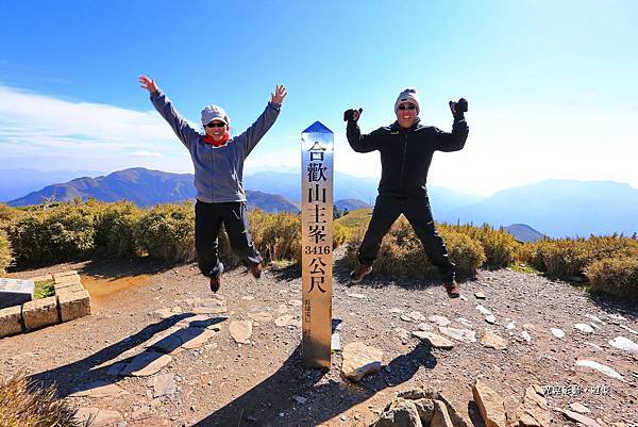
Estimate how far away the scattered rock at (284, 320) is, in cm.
459.8
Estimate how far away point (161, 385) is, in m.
3.109
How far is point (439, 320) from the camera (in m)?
4.729
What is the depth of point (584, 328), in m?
4.664
